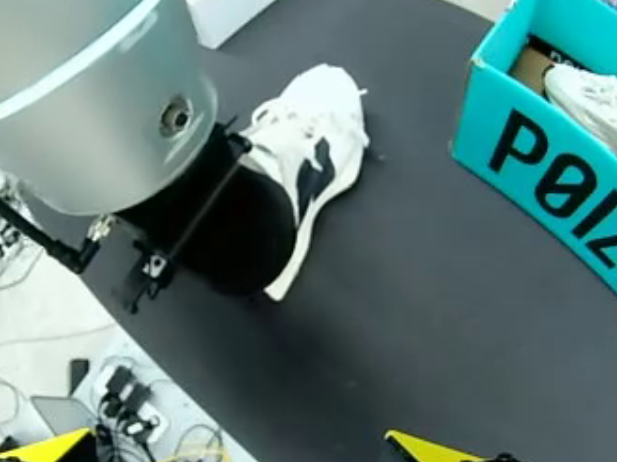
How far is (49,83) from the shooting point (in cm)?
8.0

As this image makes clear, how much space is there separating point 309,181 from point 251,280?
0.655 ft

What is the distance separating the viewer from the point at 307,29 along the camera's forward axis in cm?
57.8

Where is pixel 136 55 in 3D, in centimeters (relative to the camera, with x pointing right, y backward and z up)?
(-4.5, -9.6, 5.1)

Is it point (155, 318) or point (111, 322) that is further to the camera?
point (111, 322)

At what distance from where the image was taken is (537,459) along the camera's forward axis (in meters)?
0.317

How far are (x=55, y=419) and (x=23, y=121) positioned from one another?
1.134m

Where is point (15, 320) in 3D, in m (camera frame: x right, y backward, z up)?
(-1.222, -1.316, -0.337)

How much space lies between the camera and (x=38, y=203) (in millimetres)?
532

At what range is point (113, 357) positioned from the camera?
1.078 m

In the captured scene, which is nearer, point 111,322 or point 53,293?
point 111,322

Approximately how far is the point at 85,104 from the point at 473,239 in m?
0.405

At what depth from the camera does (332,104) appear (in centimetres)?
42.7

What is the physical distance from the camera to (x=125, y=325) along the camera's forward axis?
0.431m

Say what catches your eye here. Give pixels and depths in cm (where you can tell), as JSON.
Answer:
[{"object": "shoe", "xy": [313, 156], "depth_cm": 39.4}, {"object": "shoebox", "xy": [616, 231]}]

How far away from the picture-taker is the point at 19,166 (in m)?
0.105

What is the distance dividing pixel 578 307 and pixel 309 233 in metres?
0.322

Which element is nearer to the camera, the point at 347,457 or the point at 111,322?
the point at 347,457
